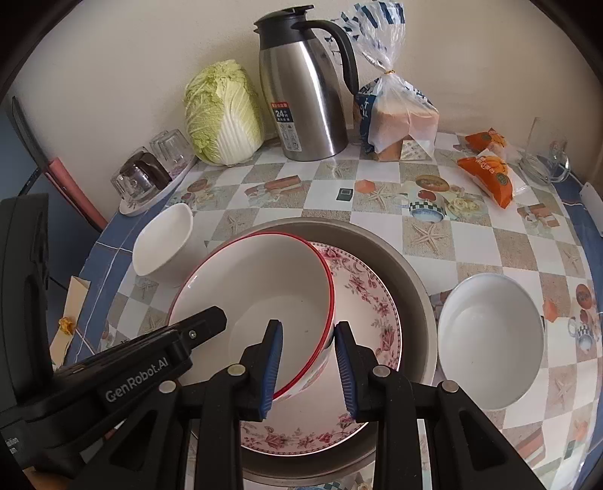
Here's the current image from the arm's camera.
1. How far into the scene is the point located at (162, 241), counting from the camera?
~30.6 cm
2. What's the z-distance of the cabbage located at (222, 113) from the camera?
~29.8 cm
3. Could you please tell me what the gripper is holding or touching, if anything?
The gripper has the red rim of a white bowl between its jaws.
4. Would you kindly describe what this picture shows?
A black robotic gripper reaches over a table with a checkered cover, where bowls, a floral plate in a metal basin, a steel jug, a cabbage and bagged bread are set out.
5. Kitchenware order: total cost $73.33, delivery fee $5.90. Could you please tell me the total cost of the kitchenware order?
The total cost of the order is $73.33.
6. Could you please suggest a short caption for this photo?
Robot gripper handling tableware
